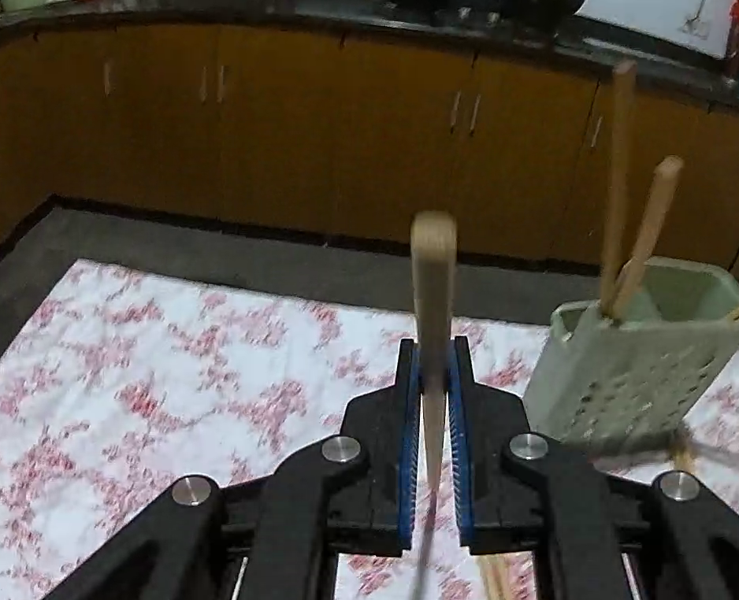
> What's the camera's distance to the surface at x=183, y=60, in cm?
127.3 cm
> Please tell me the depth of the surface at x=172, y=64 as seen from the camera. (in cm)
128.3 cm
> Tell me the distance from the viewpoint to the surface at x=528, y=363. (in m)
0.409 m
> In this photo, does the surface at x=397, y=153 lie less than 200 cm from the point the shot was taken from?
Yes
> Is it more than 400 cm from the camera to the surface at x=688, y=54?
No
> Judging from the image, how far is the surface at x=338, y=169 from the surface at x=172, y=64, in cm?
62.9 cm
